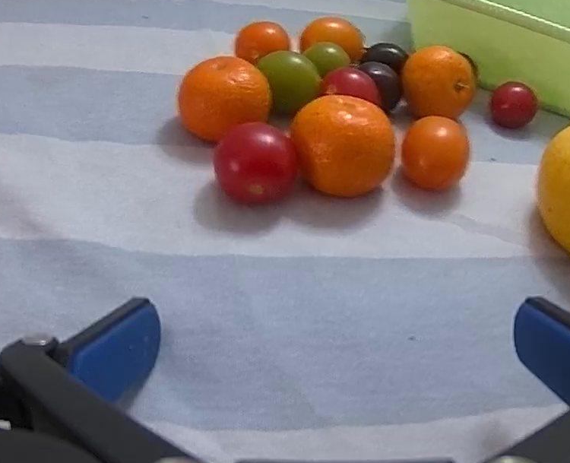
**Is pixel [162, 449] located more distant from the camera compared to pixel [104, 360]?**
No

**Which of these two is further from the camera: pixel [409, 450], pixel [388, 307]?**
Pixel [388, 307]

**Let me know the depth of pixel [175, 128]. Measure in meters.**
0.24m

